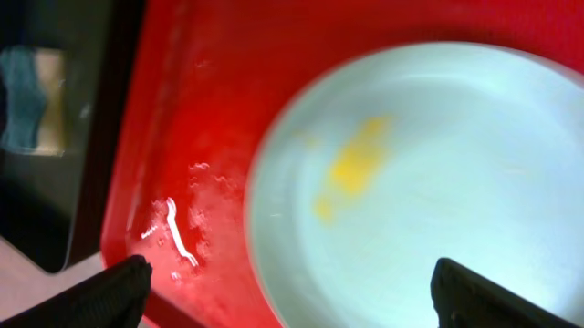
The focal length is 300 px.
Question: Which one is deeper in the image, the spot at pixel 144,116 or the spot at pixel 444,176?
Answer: spot at pixel 144,116

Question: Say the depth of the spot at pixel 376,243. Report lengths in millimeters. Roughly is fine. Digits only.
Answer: 171

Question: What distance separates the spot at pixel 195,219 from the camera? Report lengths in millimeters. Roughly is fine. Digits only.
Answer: 225

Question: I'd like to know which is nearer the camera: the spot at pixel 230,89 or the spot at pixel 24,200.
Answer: spot at pixel 230,89

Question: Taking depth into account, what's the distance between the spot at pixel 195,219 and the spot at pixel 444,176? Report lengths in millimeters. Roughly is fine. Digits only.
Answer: 172

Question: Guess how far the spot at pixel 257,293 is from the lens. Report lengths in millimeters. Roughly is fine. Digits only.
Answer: 206

